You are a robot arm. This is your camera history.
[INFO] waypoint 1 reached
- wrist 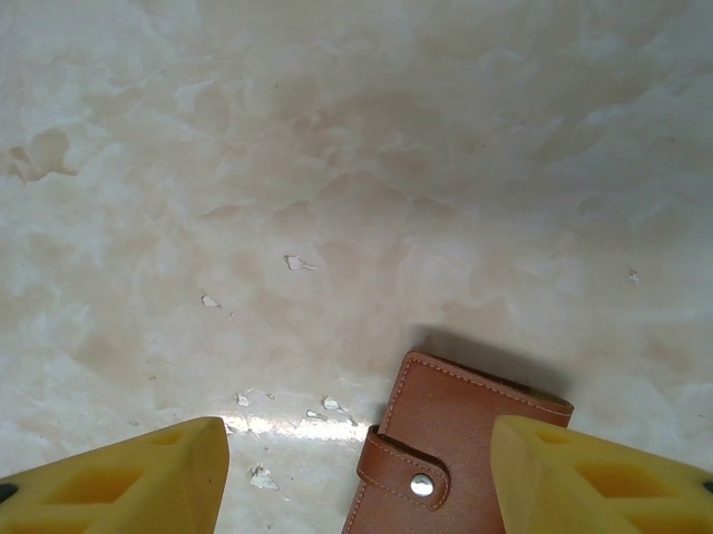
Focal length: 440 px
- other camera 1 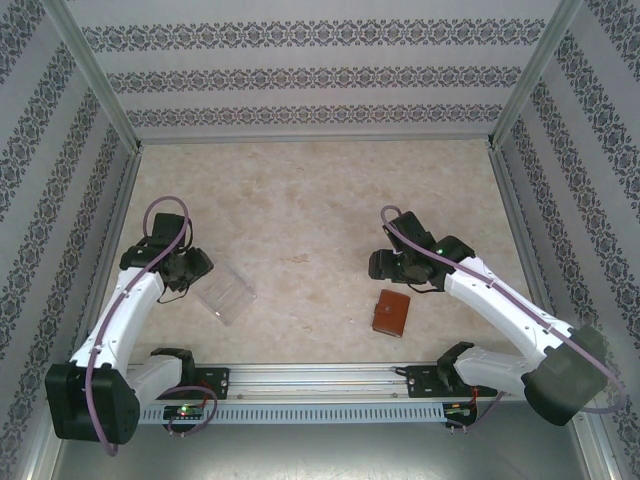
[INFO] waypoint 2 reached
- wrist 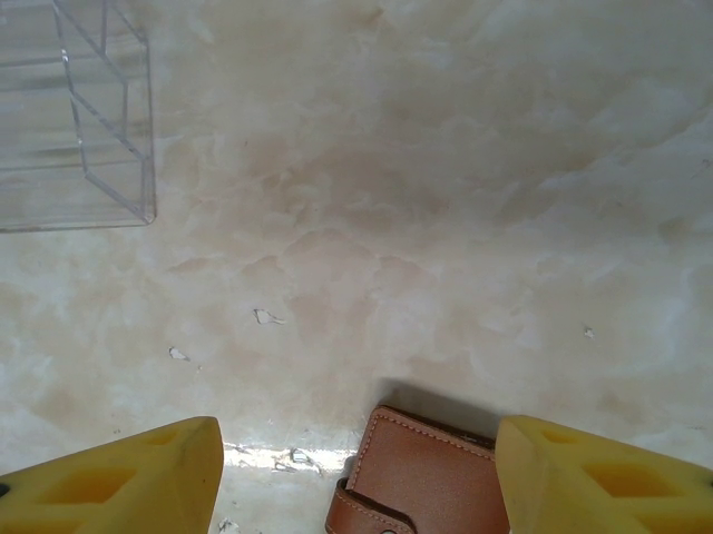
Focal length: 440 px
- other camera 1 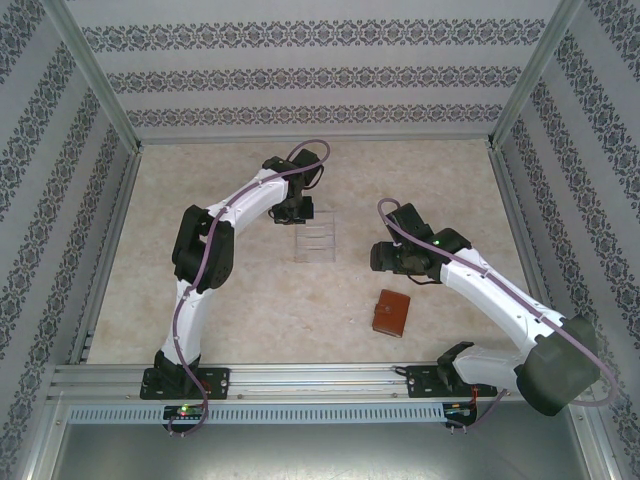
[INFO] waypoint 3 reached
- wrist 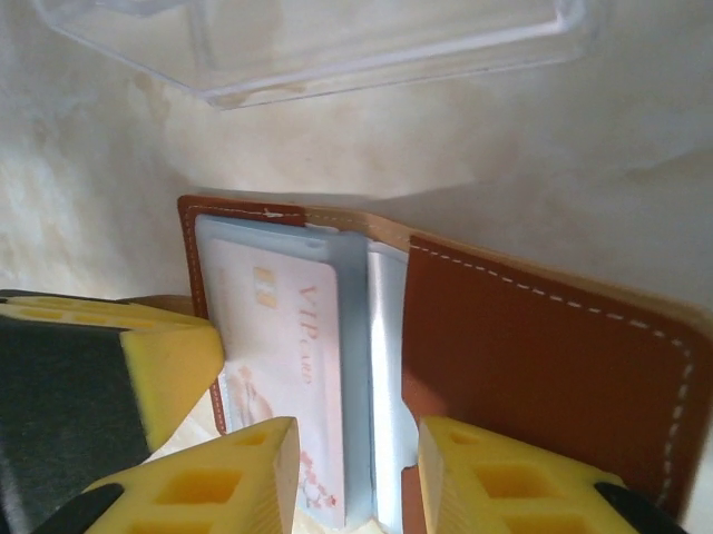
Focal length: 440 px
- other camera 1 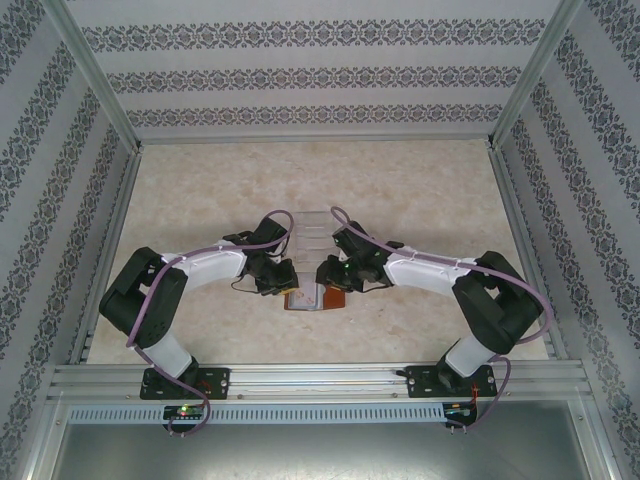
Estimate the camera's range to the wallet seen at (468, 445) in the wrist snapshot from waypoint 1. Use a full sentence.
The camera depth at the wallet seen at (468, 445) in the wrist snapshot from waypoint 1 is 0.186 m.
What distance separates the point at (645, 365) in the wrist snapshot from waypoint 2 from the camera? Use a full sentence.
The point at (645, 365) in the wrist snapshot from waypoint 2 has a depth from the camera of 0.195 m.
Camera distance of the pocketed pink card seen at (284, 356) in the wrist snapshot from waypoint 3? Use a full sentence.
From where the picture was taken, the pocketed pink card seen at (284, 356) in the wrist snapshot from waypoint 3 is about 0.129 m away.
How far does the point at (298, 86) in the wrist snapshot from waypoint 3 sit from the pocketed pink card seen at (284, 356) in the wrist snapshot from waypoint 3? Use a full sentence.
From the pocketed pink card seen at (284, 356) in the wrist snapshot from waypoint 3 to the point at (298, 86) in the wrist snapshot from waypoint 3 it is 0.076 m.
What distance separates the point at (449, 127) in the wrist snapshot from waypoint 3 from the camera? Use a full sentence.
The image puts the point at (449, 127) in the wrist snapshot from waypoint 3 at a depth of 0.098 m.
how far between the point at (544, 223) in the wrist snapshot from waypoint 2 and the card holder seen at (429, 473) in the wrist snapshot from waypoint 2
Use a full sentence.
The vector from the point at (544, 223) in the wrist snapshot from waypoint 2 to the card holder seen at (429, 473) in the wrist snapshot from waypoint 2 has a length of 0.124 m.
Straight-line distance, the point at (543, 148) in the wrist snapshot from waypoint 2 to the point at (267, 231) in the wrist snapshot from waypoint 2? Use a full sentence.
Between the point at (543, 148) in the wrist snapshot from waypoint 2 and the point at (267, 231) in the wrist snapshot from waypoint 2, the distance is 0.135 m.
